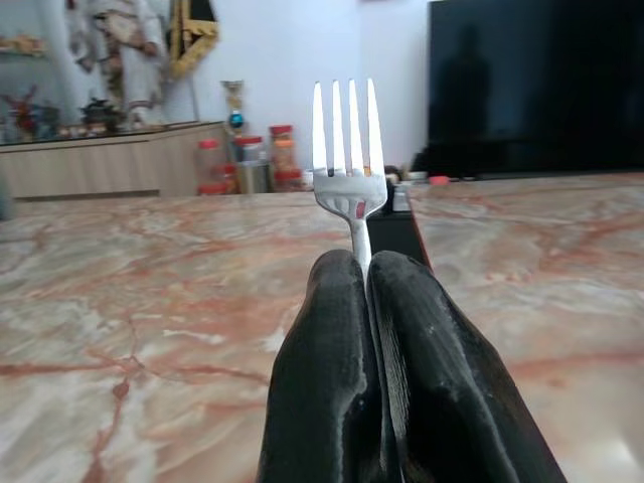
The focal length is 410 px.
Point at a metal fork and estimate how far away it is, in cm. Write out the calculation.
Pixel: (352, 195)
Opposite edges: (314, 185), (384, 178)
Size in pixels = sqrt((384 - 314)^2 + (185 - 178)^2) = 70 px
Physical size ≈ 2.2 cm
Depth = focal length * physical size / size in pixels = 410 * 2.2 / 70 = 12.9 cm
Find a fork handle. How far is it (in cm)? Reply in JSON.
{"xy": [358, 225], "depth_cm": 11.8}
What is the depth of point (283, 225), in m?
0.769
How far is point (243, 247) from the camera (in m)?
0.666
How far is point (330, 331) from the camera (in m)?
0.065
